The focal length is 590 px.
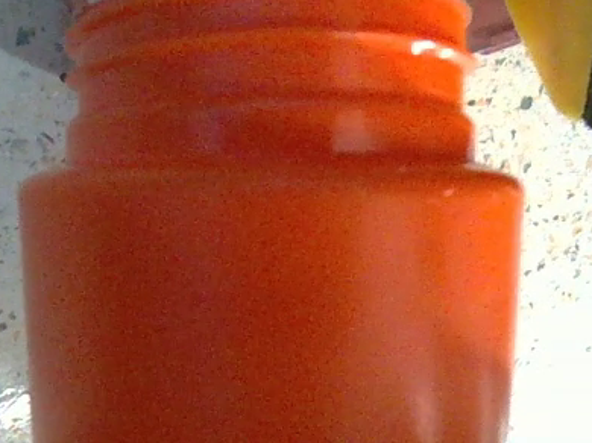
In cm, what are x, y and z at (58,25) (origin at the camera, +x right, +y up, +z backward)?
(-3.9, 3.2, -9.7)

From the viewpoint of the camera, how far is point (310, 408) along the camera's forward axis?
0.162ft

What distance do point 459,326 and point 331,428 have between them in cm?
1.5

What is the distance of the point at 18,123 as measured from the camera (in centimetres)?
9.8

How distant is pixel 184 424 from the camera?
1.94 inches

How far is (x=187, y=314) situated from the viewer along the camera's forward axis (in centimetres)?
4.9

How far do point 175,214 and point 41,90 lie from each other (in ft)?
0.21

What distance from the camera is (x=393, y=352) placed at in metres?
0.05

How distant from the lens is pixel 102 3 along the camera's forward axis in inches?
2.14

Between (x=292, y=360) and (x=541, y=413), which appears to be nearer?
(x=292, y=360)

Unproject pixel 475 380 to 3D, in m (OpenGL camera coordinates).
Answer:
(0.017, -0.015, -0.056)

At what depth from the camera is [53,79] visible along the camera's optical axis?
99 millimetres

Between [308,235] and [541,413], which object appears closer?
[308,235]

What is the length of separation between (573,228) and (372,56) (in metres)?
0.14

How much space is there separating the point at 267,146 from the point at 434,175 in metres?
0.01

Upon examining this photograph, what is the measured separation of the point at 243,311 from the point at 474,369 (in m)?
0.02

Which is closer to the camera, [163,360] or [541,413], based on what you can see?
[163,360]

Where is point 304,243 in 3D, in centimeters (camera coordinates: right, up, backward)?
(0.1, -0.2, -4.8)

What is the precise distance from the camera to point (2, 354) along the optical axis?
0.349 ft

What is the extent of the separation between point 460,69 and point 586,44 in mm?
28

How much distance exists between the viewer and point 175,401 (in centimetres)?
4.9
